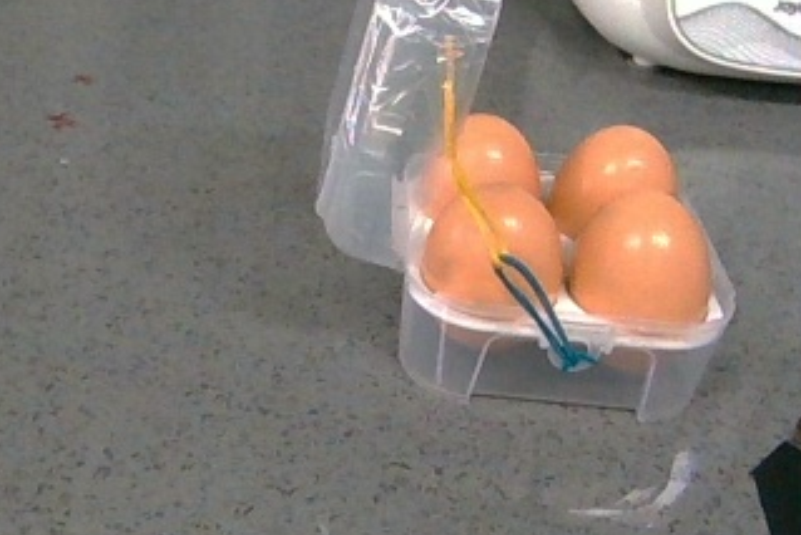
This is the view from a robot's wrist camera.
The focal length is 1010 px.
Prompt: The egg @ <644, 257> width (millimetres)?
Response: 38mm

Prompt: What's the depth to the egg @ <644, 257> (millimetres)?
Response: 292mm

